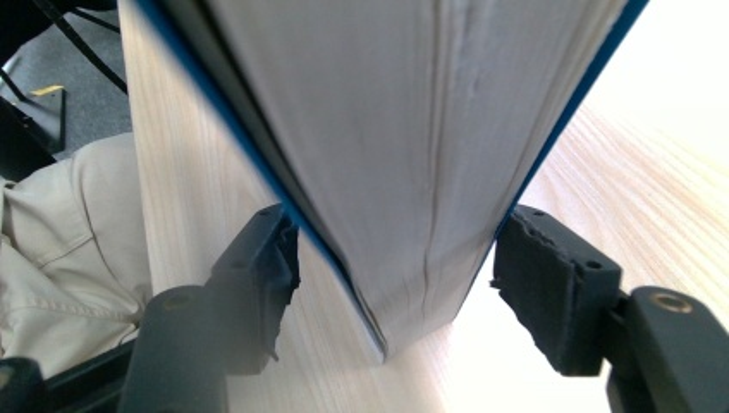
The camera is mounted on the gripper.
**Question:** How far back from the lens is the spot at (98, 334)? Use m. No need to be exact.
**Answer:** 0.32

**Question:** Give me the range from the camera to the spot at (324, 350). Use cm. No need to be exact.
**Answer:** 21

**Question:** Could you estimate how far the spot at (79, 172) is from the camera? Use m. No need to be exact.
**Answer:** 0.36

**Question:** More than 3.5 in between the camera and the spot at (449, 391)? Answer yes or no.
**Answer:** Yes

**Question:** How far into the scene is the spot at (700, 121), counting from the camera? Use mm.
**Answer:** 246

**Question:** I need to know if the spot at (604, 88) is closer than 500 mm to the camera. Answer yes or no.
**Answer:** Yes

